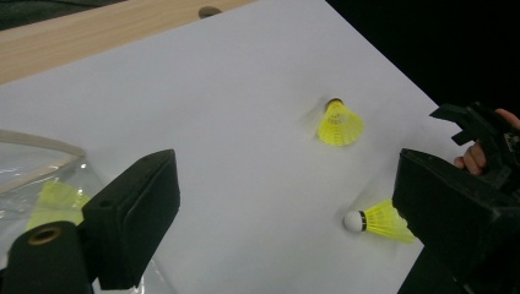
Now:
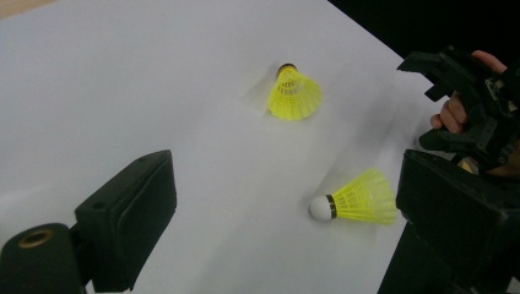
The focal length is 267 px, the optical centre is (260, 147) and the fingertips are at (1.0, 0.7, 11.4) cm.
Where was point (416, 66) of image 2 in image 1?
[446, 115]
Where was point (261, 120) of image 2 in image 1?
[309, 143]
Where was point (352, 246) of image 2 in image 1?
[376, 257]
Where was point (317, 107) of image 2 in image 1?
[357, 137]
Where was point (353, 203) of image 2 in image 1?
[381, 221]
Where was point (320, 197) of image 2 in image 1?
[353, 211]
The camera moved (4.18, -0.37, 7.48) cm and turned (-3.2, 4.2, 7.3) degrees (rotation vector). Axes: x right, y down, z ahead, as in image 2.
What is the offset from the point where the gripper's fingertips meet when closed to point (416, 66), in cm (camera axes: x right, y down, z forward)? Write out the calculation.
Same point in image 1: (446, 115)
Lens distortion: small
Corrected for the turn = (446, 115) rotated by (3.2, -4.2, -7.3) degrees = (414, 80)
Disparity in y = 80 - 66 = 14 px
Pixels from centre = 80 - 147 = -67 px
Depth = (focal length × move down - pixels from centre × move ahead) / disparity = (267 × (-0.37) - (-67) × 7.48) / 14 = (-98.79 - (-501.16)) / 14 = 402.37 / 14 = 28.7 cm
Right of the camera ≈ 16.9 cm
Down from the camera ≈ -8.8 cm
From the fingertips = (right, down, depth) - fingertips = (16.9, -8.8, 28.7) - (1.0, 0.7, 11.4) = (15.9, -9.5, 17.3) cm
Is that point where the fingertips would close? no
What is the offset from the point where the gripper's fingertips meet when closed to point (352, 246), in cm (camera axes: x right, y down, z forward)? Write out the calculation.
Same point in image 1: (376, 257)
Lens distortion: small
Corrected for the turn = (376, 257) rotated by (3.2, -4.2, -7.3) degrees = (363, 223)
Disparity in y = 223 - 246 = -23 px
Pixels from centre = 223 - 147 = 76 px
Depth = (focal length × move down - pixels from centre × move ahead) / disparity = (267 × (-0.37) - 76 × 7.48) / (-23) = (-98.79 - 568.48) / (-23) = -667.27 / (-23) = 29.0 cm
Right of the camera ≈ 10.1 cm
Down from the camera ≈ 10.9 cm
From the fingertips = (right, down, depth) - fingertips = (10.1, 10.9, 29.0) - (1.0, 0.7, 11.4) = (9.1, 10.2, 17.6) cm
Is that point where the fingertips would close? no
